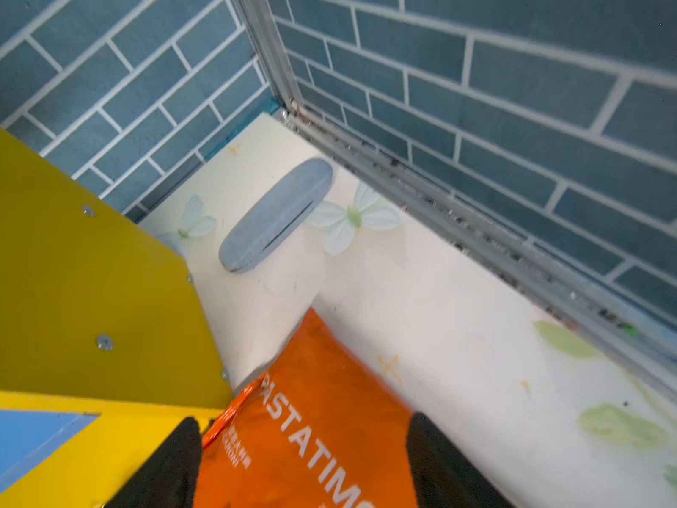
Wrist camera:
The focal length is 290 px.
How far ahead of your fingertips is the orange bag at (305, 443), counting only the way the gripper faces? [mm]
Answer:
63 millimetres
